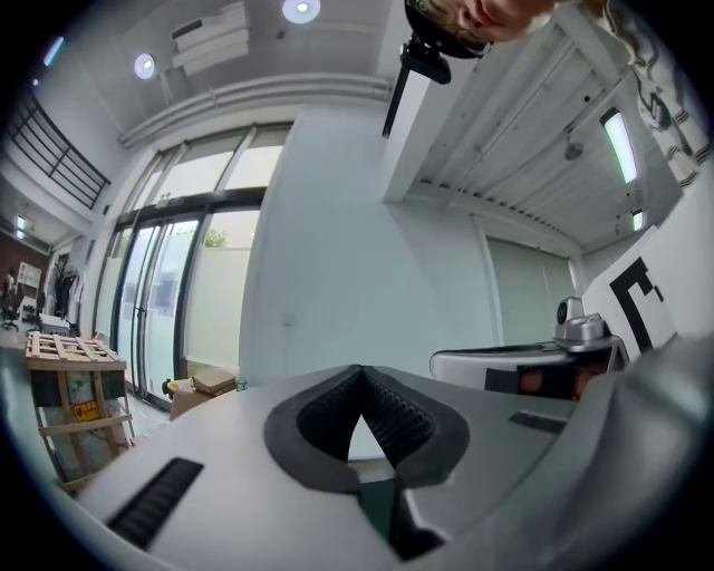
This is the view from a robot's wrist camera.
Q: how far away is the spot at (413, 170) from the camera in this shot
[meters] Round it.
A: 1.2 m
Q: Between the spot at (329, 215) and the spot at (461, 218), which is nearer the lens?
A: the spot at (329, 215)
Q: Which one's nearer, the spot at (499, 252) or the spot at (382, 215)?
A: the spot at (382, 215)
